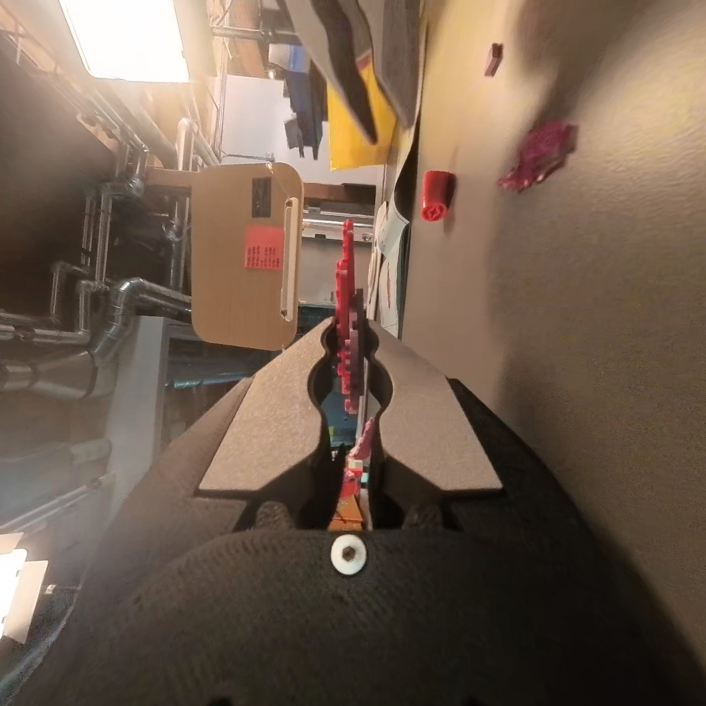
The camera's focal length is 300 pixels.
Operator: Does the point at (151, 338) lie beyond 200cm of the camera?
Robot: Yes.
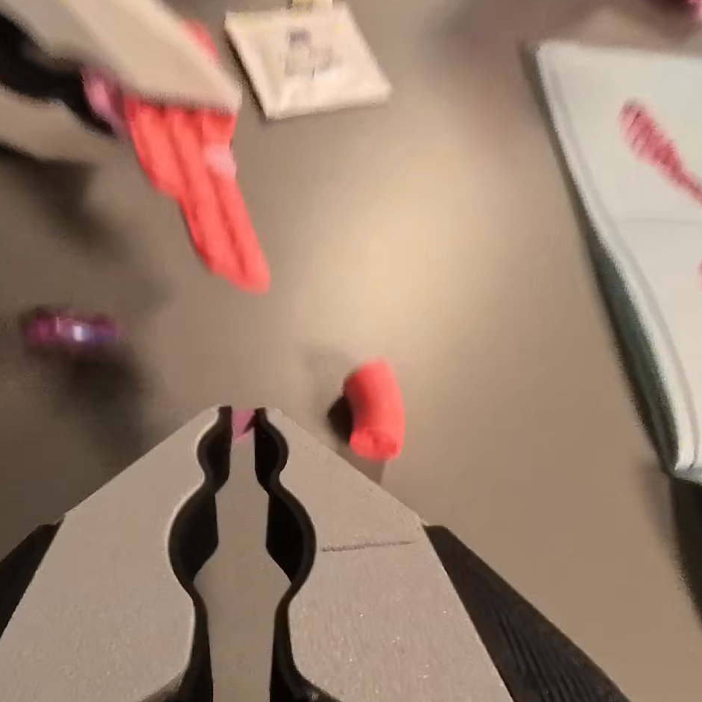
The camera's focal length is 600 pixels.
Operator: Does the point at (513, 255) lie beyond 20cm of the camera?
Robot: Yes.
